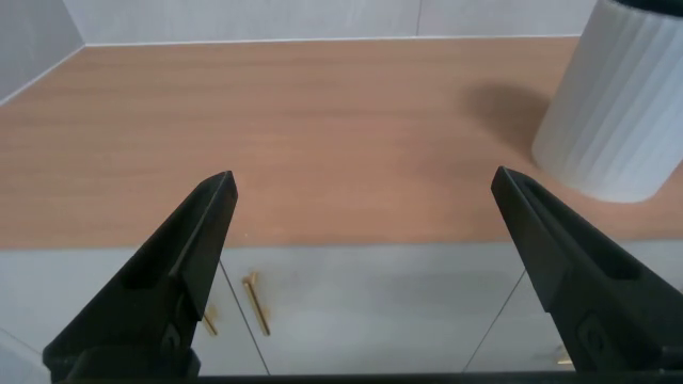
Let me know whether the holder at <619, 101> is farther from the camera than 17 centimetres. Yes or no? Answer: Yes
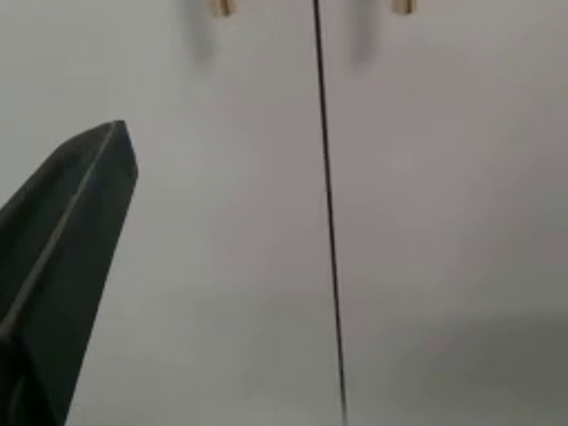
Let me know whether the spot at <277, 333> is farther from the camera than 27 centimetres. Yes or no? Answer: Yes
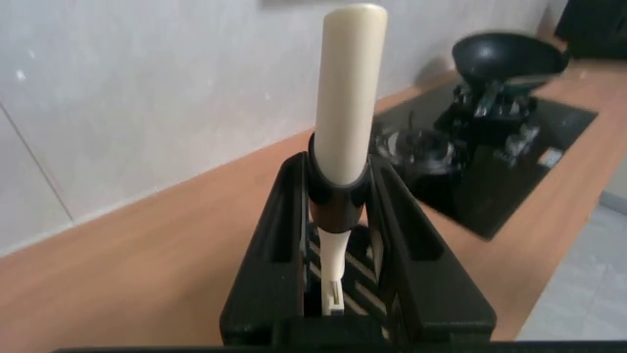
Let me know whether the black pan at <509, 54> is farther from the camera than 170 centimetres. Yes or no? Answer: No
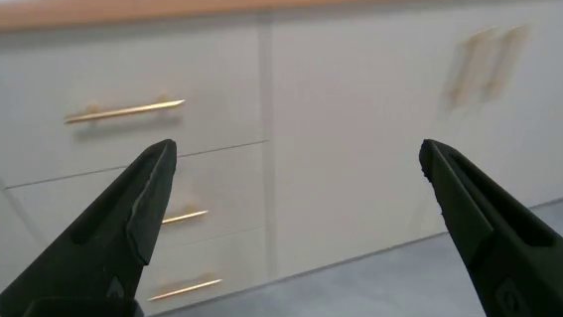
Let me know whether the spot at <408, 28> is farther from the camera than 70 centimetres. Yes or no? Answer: No
